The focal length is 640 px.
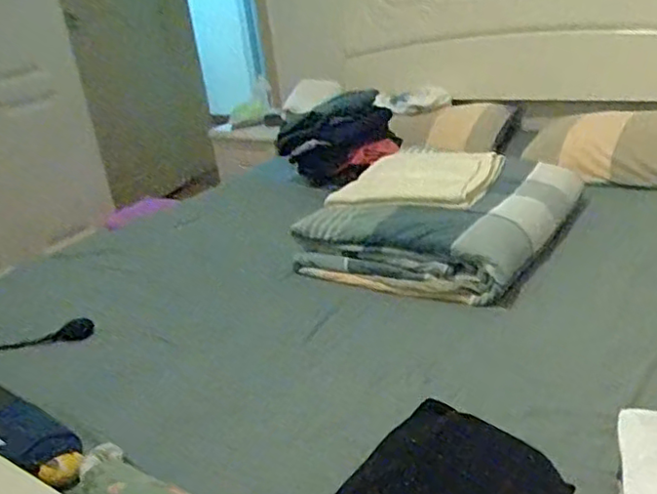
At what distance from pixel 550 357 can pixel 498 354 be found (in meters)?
0.086

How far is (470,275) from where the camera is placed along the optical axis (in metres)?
1.339

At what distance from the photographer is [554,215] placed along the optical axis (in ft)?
5.173

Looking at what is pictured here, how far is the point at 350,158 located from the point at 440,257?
2.741ft

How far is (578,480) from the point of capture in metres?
0.811

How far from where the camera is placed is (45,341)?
4.273ft

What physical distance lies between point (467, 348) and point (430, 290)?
0.243 meters

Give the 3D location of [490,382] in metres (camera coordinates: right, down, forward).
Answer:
(0.266, 0.221, 1.055)

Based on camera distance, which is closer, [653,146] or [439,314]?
[439,314]

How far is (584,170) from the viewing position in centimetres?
185.3

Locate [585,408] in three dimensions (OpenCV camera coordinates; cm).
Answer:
(38.2, 24.0, 95.8)

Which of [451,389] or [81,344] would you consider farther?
[81,344]

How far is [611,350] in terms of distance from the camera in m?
1.077

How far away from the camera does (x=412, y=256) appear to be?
139.7cm

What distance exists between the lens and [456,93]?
2582 mm

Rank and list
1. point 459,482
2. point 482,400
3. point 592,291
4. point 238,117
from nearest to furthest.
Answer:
point 459,482
point 482,400
point 592,291
point 238,117

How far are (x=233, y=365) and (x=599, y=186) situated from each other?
115.0cm

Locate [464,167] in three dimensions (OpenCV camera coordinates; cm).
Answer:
(36.0, -21.1, 170.8)

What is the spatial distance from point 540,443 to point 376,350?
1.282ft

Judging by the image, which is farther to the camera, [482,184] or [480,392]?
[482,184]

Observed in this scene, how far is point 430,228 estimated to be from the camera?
1.363 meters

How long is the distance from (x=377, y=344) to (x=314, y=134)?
105.3 centimetres

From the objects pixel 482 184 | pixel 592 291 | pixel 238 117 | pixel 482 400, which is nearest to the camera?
pixel 482 400
